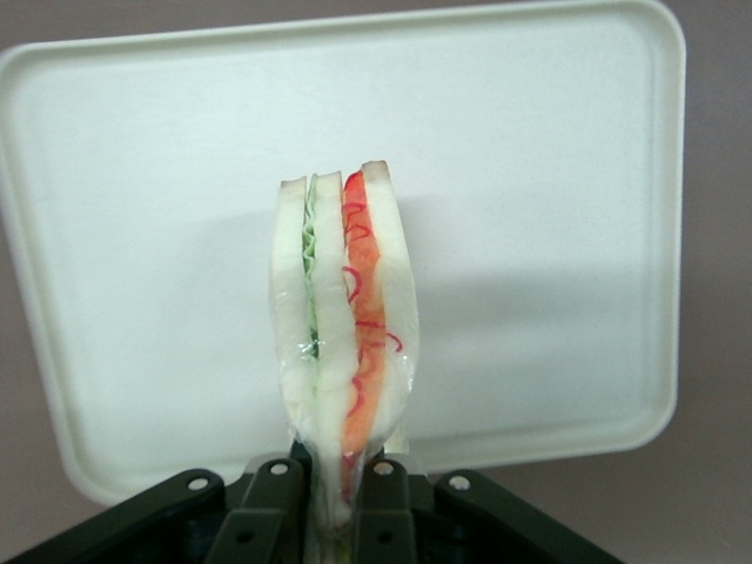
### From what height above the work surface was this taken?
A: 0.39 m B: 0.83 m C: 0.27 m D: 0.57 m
C

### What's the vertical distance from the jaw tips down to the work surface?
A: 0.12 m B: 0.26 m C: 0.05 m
A

